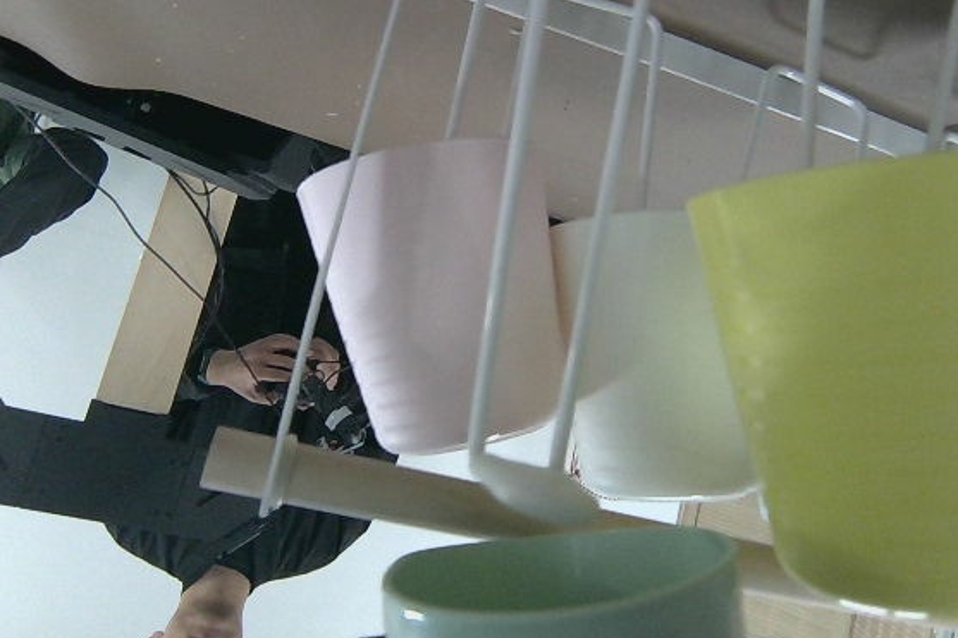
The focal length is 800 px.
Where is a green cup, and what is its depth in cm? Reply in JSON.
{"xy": [656, 604], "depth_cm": 13.3}
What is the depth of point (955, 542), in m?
0.140
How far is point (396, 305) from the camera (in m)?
0.209
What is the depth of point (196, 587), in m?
1.492
